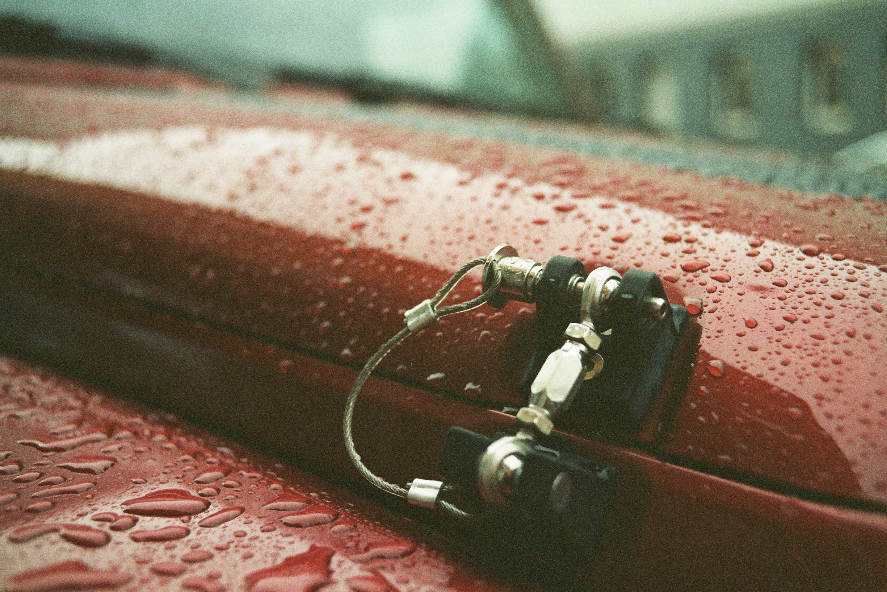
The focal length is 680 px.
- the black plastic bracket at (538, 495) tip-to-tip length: 4.9 cm.
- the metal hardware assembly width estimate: 7.2 cm.
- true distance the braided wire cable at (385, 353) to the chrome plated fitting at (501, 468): 5.9 cm.
